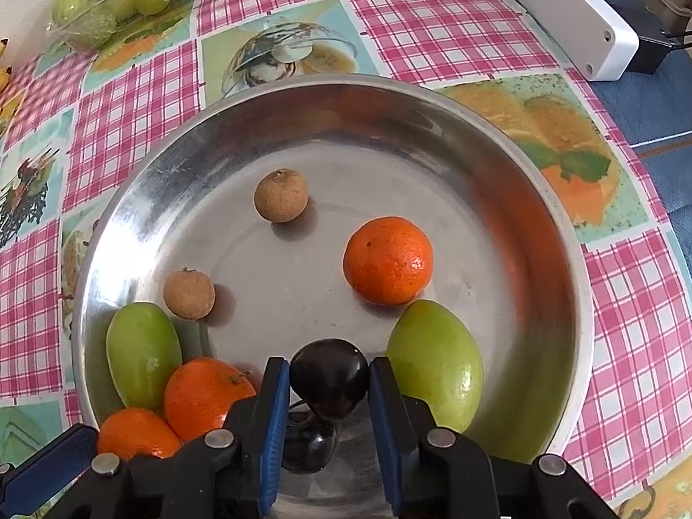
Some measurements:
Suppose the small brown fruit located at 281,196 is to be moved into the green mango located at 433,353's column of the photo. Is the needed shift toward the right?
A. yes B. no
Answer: A
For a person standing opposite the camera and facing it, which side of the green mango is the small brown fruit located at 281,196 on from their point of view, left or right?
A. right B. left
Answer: A
